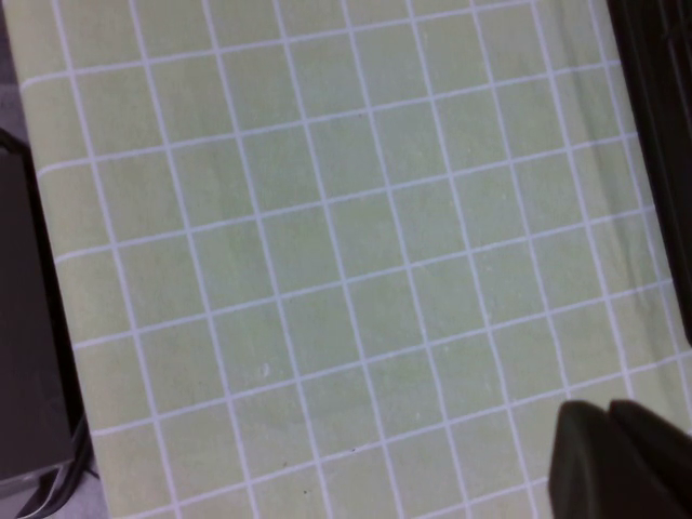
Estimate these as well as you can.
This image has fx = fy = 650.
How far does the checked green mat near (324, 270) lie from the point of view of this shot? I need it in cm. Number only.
39.2
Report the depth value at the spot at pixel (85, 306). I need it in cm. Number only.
36.4
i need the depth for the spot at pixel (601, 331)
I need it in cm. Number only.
42.6
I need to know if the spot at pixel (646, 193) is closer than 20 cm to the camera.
no
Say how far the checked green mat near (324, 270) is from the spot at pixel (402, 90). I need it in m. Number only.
0.124
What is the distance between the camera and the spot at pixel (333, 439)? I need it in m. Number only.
0.386
